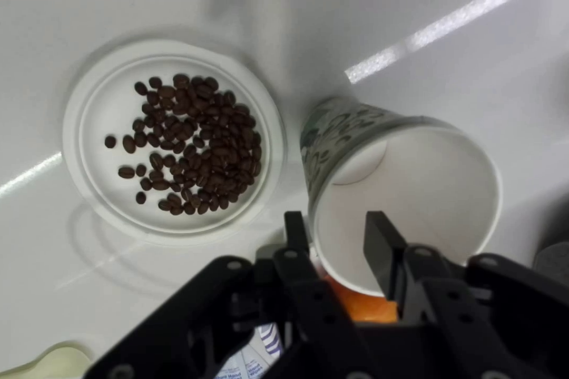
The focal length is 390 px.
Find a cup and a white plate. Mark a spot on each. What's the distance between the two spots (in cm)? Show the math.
Cup: at (393, 163), depth: about 25.7 cm
White plate: at (106, 101), depth: about 25.6 cm
Gap across the image: about 19.5 cm
Depth gap = 25.7 - 25.6 = 0.1 cm
Distance = sqrt(gap across the image^2 + depth gap^2) = sqrt(19.5^2 + 0.1^2) = 19.5 cm
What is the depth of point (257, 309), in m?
0.120
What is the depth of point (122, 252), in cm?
31.4
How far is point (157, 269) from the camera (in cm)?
32.5
